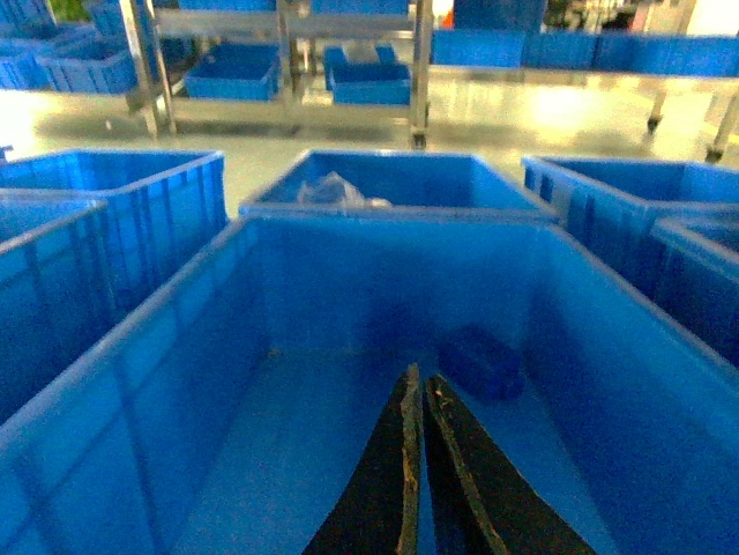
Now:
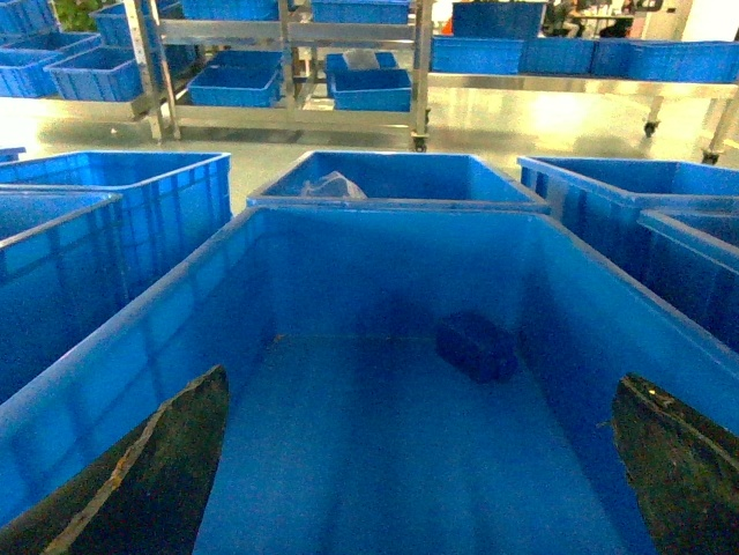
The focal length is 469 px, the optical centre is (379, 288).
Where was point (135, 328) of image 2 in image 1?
[108, 370]
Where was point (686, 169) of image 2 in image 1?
[695, 172]
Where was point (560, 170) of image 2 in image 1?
[566, 172]
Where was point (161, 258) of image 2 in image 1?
[150, 266]
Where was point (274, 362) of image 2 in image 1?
[267, 380]
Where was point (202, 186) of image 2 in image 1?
[195, 188]
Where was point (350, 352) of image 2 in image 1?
[348, 368]
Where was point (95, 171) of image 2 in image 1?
[84, 172]
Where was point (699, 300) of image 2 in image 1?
[718, 320]
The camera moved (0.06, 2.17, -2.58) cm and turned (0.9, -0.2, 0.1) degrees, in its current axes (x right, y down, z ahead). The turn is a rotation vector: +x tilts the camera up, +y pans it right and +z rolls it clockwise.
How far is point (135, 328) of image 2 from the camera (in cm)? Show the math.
Same point in image 1: (108, 370)
Lens distortion: small
Corrected for the turn = (108, 370) rotated by (-0.9, 0.2, -0.1) degrees = (110, 378)
Disparity in y = 378 − 328 = 50 px
Pixels from centre = 378 − 288 = 90 px
Depth = (focal length × move down − pixels from centre × move ahead) ÷ disparity = (469 × 2.17 − 90 × (-2.58)) ÷ 50 = (1017.73 − (-232.2)) ÷ 50 = 1249.93 ÷ 50 = 25.0 cm
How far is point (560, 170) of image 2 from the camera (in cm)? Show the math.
Same point in image 1: (566, 172)
Lens distortion: small
Corrected for the turn = (566, 172) rotated by (-0.9, 0.2, -0.1) degrees = (567, 179)
Disparity in y = 179 − 170 = 9 px, too small to triangulate
Depth by eye ≈ 73.8 cm
